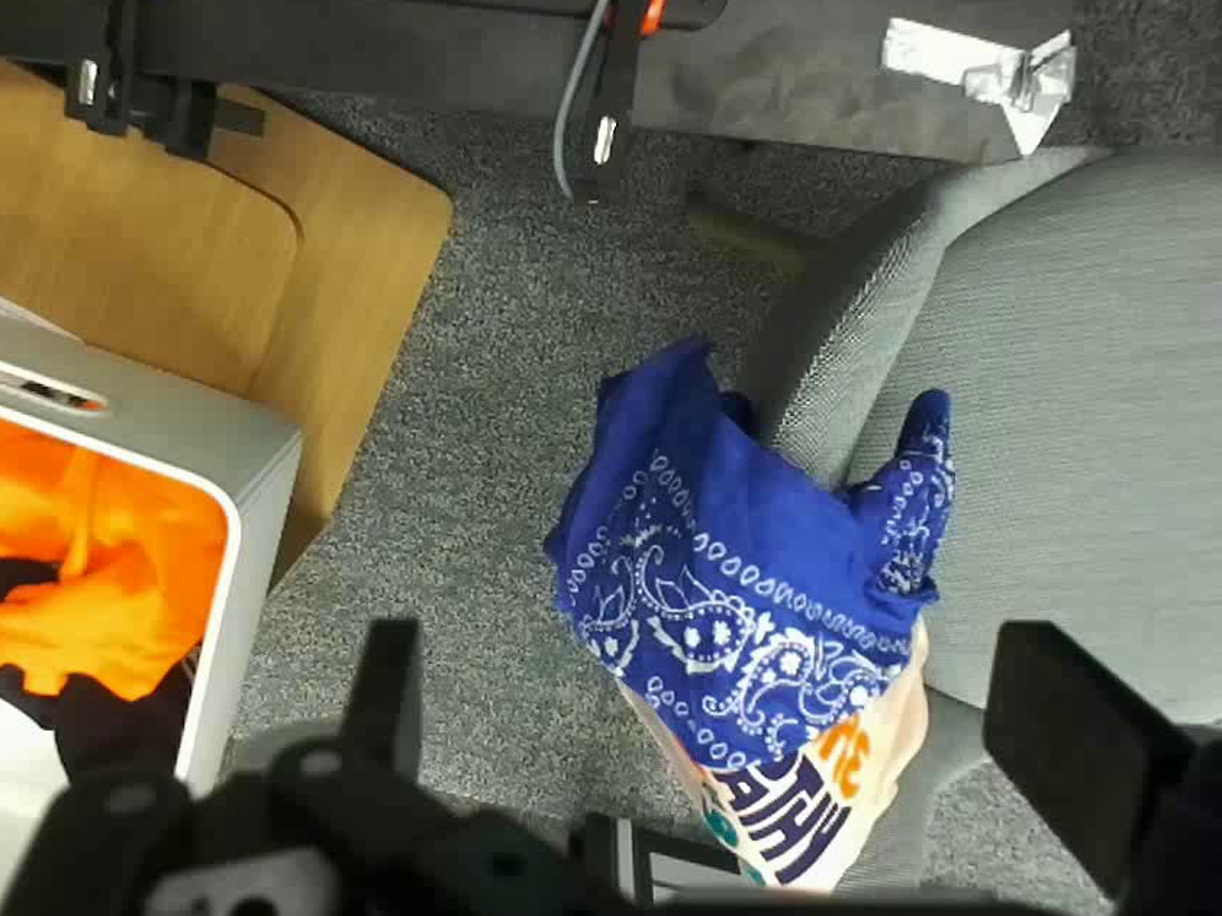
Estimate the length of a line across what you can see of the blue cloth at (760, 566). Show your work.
Real size ≈ 21.6 cm
Opposite edges: (555, 525), (930, 601)
Size in pixels = √((930 - 555)² + (601 - 525)²) = 383 px
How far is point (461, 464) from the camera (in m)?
1.369
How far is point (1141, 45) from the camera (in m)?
1.087
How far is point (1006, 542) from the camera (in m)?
0.782
